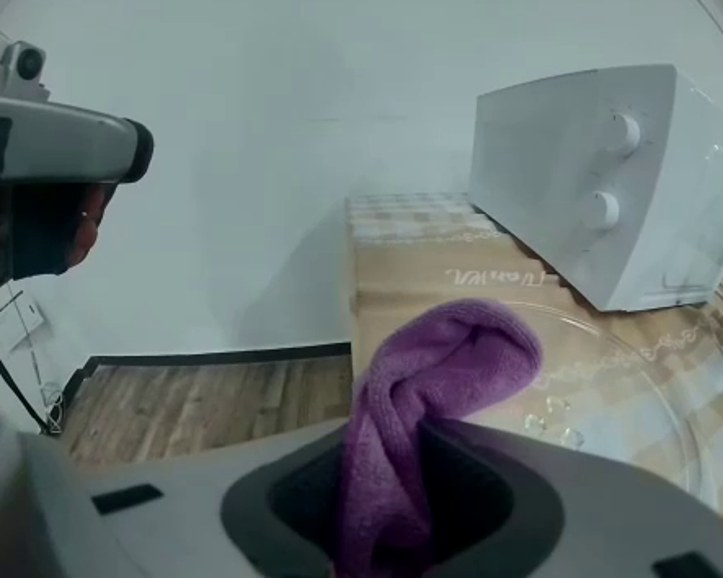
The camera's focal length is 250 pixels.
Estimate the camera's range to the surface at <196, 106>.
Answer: About 24.8 inches.
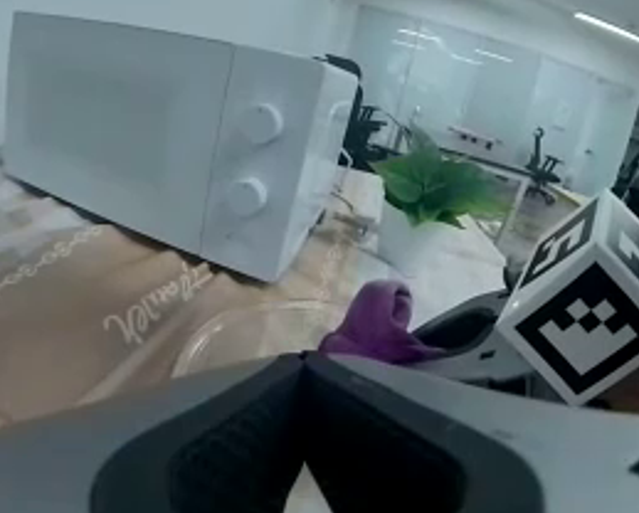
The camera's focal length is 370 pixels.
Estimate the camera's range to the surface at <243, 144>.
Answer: About 14.0 inches.
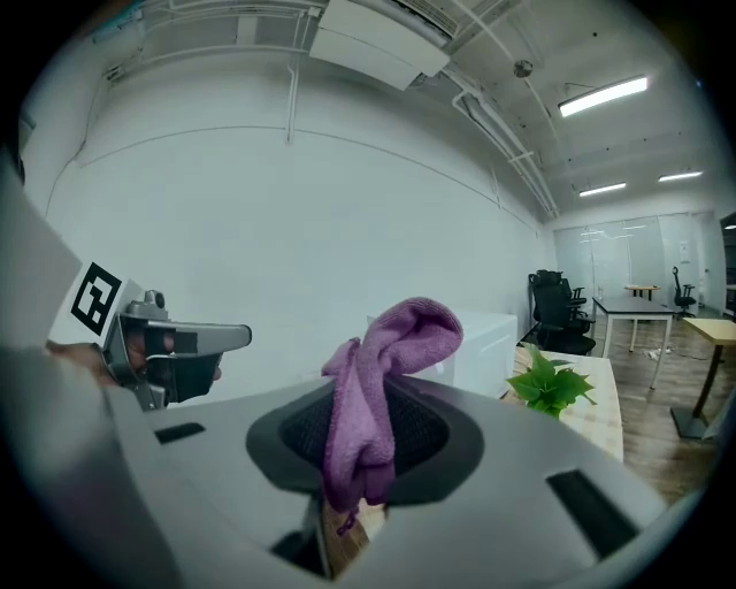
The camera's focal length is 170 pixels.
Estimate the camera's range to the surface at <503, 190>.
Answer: About 81.3 inches.
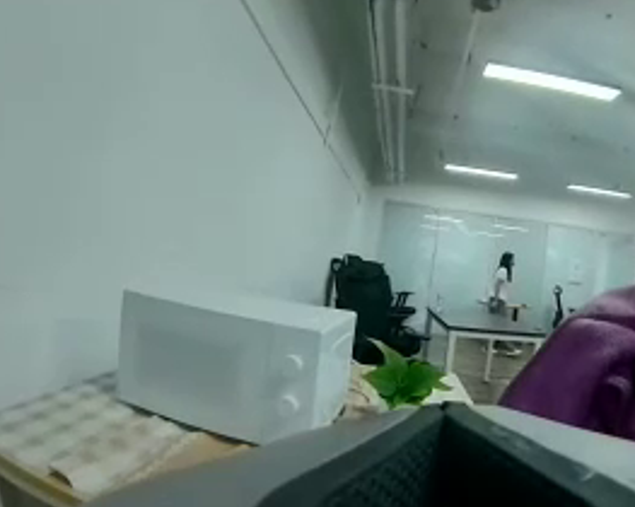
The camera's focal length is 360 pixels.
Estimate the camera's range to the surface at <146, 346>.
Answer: About 30.7 inches.
